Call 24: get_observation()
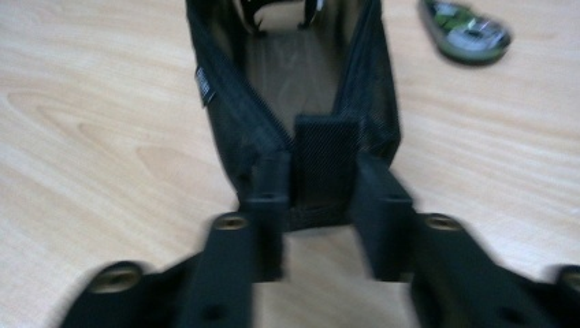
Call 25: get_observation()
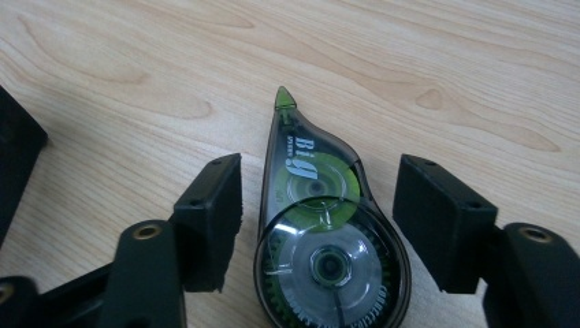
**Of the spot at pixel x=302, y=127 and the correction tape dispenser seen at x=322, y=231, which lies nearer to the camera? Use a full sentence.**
Depth-wise, of the spot at pixel x=302, y=127 and the correction tape dispenser seen at x=322, y=231, the nearer is the correction tape dispenser seen at x=322, y=231.

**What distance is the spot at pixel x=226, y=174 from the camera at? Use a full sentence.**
The depth of the spot at pixel x=226, y=174 is 0.080 m.

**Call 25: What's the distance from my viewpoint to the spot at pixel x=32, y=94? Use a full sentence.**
The spot at pixel x=32, y=94 has a depth from the camera of 0.143 m.

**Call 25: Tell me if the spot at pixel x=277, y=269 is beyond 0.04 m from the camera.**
Yep.

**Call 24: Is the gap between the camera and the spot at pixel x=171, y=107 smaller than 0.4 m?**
Yep.

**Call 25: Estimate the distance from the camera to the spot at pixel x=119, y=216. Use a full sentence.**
Seen from the camera, the spot at pixel x=119, y=216 lies at a depth of 0.114 m.

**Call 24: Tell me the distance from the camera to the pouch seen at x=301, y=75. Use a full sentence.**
The pouch seen at x=301, y=75 lies at roughly 0.222 m from the camera.

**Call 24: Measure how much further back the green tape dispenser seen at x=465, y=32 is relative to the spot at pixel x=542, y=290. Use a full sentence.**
With the spot at pixel x=542, y=290 set to zero depth, the green tape dispenser seen at x=465, y=32 sits at 0.162 m.

